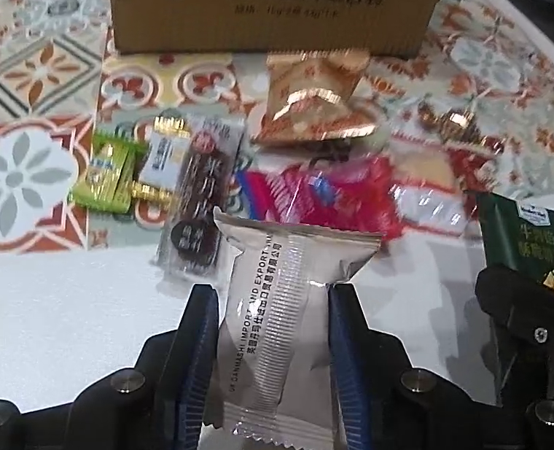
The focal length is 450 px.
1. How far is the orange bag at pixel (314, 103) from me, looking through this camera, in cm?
23.0 centimetres from the camera.
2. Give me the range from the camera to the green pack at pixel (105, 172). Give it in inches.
8.2 inches.
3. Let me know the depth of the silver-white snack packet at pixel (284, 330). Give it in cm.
11.7 centimetres from the camera.
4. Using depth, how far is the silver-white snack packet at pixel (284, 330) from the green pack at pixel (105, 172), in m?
Estimated: 0.136 metres.
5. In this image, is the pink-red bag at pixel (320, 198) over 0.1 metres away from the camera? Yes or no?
yes
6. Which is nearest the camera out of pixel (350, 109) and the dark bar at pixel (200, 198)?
The dark bar at pixel (200, 198) sits closer.
